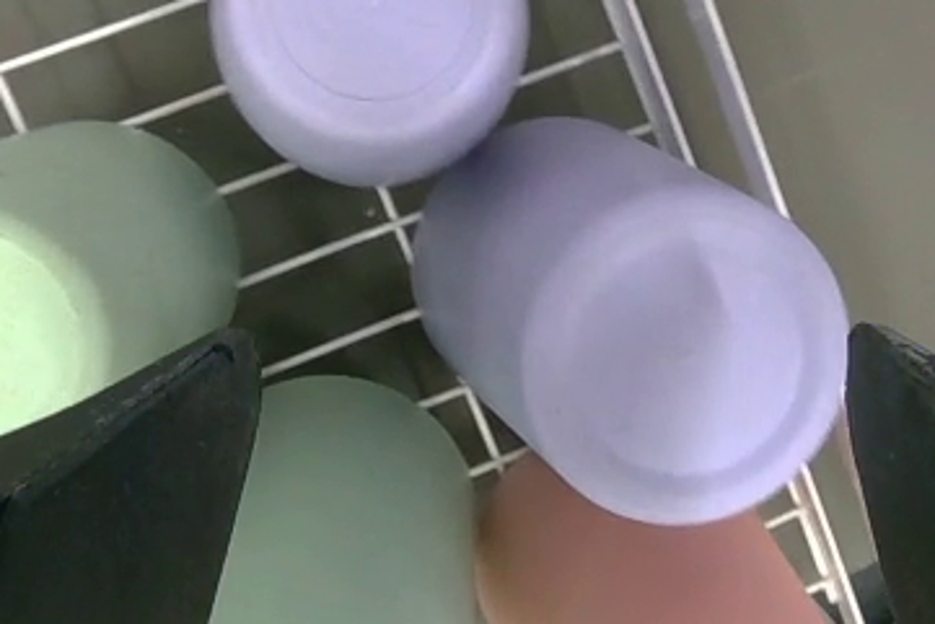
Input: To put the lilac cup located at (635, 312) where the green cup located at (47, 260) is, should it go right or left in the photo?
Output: left
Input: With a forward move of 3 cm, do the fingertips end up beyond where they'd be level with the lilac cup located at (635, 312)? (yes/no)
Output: Yes
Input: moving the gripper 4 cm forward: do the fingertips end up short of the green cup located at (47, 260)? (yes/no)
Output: No
